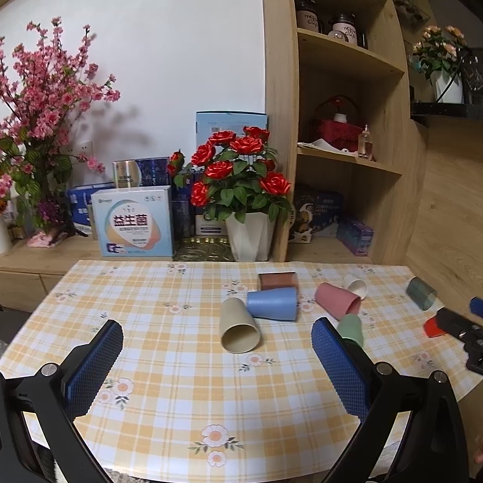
If you stood opposite the camera facing the lens, which side is the pink cup @ (338,301) on, right or left?
Left
Sweeping your eyes left to right across the picture, which one do you see second, the green cup @ (349,327) or the blue cup @ (275,303)?
The green cup
